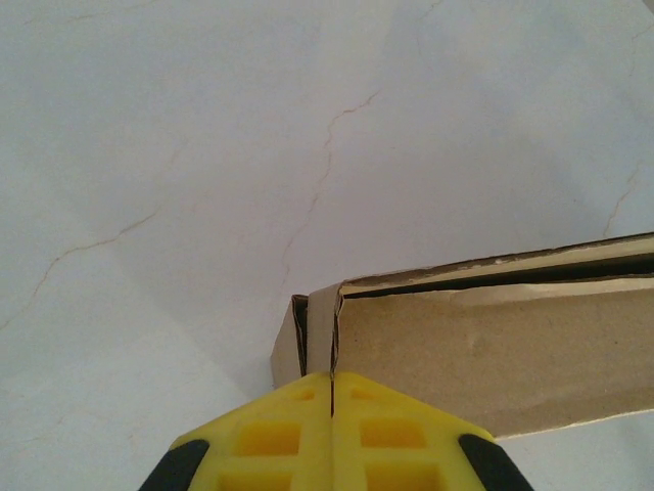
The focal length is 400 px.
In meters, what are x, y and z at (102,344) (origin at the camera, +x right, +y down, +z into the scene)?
(-0.146, 0.064, 0.258)

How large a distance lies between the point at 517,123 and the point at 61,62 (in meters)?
0.416

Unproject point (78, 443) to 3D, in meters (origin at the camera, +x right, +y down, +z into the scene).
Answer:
(-0.148, 0.118, 0.236)

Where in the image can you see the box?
[489, 348]

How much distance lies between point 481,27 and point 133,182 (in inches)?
15.60

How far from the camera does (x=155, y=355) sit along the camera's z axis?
261 mm

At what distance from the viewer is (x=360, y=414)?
0.071 meters

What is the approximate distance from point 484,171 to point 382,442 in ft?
1.104

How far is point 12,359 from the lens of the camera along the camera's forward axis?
0.809 ft

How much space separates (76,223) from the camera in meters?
0.285

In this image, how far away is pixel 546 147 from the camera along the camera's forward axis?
0.387 meters

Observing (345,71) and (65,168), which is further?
(345,71)

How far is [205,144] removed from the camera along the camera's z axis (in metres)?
0.326

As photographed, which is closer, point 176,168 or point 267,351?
point 267,351

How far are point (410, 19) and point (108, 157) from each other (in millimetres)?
330

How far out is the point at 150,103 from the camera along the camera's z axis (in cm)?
33.3

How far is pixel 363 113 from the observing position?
366 millimetres

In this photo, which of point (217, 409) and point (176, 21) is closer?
point (217, 409)
